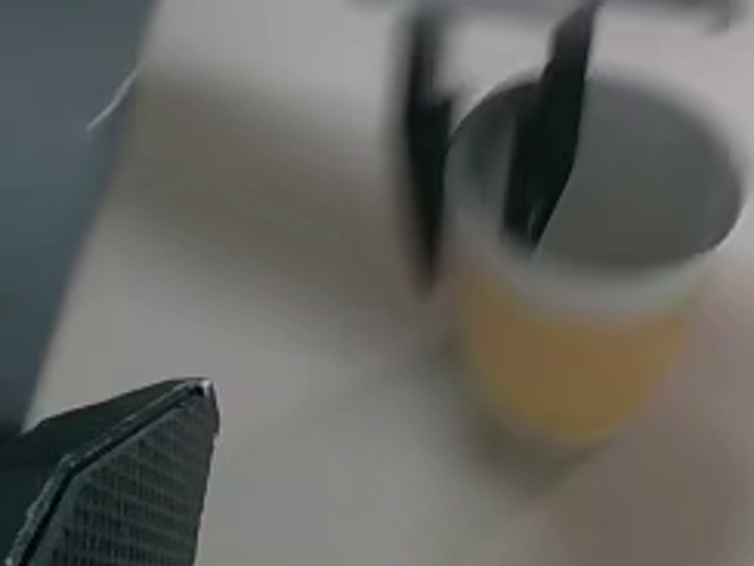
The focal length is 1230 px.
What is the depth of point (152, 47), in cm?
41.1
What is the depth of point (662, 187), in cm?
30.5
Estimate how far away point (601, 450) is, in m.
0.336
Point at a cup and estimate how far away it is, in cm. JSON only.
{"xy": [570, 320], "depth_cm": 28.7}
